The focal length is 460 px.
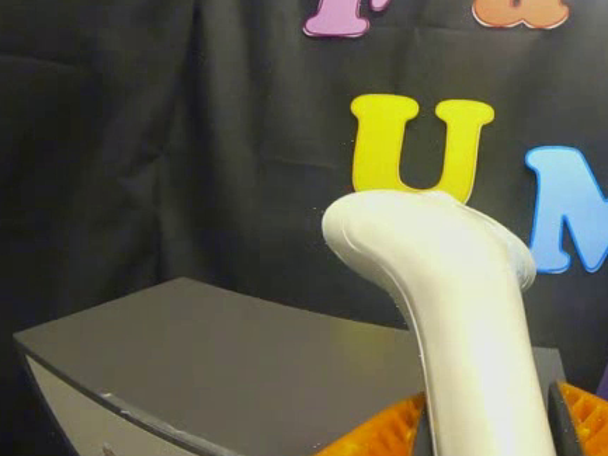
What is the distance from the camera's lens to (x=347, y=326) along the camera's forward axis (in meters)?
0.510

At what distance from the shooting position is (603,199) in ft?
2.536

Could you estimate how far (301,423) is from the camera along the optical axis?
329 mm

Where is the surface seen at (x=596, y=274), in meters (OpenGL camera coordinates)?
(0.574, -0.120, -0.785)

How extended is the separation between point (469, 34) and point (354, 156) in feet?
1.319

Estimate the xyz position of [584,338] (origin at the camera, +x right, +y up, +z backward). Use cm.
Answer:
(55.3, -28.1, -79.6)

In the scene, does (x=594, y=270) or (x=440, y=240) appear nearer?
(x=440, y=240)

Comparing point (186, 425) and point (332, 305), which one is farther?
point (332, 305)

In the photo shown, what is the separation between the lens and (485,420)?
9.9 centimetres

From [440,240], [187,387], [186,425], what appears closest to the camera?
[440,240]

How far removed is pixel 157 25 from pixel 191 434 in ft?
3.230

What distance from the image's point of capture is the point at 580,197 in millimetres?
790

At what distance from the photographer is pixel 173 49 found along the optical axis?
3.339 feet

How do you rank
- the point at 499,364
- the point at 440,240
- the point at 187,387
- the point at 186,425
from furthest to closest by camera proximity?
1. the point at 187,387
2. the point at 186,425
3. the point at 440,240
4. the point at 499,364

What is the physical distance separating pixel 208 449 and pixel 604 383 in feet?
1.292

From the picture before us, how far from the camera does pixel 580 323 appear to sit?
79.9 cm

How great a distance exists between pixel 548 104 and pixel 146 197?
92.2 centimetres

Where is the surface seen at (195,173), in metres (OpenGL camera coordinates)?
(-0.257, 0.134, -1.047)

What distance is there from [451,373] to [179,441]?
0.895 feet

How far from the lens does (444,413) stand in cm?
10.8

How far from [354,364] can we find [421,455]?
33.7cm

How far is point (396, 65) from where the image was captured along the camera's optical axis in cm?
93.4

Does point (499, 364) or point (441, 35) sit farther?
point (441, 35)
